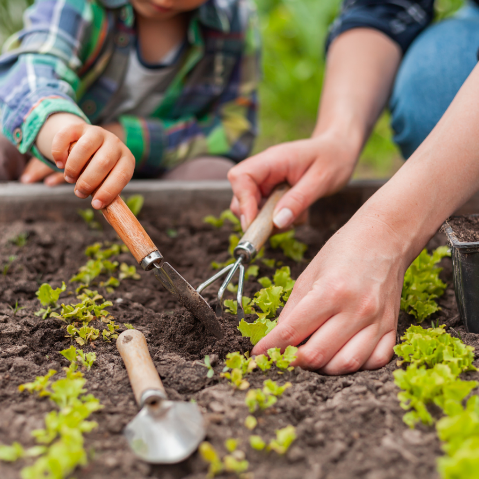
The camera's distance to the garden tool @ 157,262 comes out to five hundred fifty millimetres.
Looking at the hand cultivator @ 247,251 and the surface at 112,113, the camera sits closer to the hand cultivator @ 247,251.
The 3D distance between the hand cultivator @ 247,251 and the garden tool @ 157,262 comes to ninety-five millimetres.
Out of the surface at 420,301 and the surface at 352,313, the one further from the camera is the surface at 420,301.
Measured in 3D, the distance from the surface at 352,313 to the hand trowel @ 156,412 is one hundred sixty millimetres.
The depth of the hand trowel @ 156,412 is four hundred seventy-three millimetres.
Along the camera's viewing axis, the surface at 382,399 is five hundred one millimetres out.
